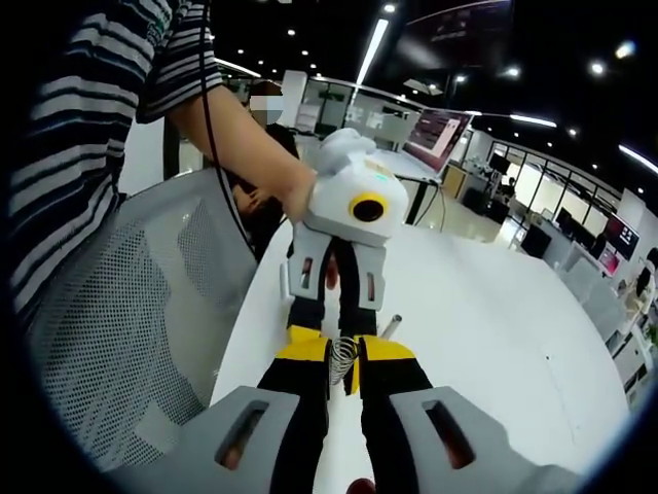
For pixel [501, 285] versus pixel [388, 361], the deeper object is pixel [501, 285].
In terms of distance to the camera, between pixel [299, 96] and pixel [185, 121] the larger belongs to pixel [299, 96].
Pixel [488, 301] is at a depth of 0.396 meters.
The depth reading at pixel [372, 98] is 4.656 meters.
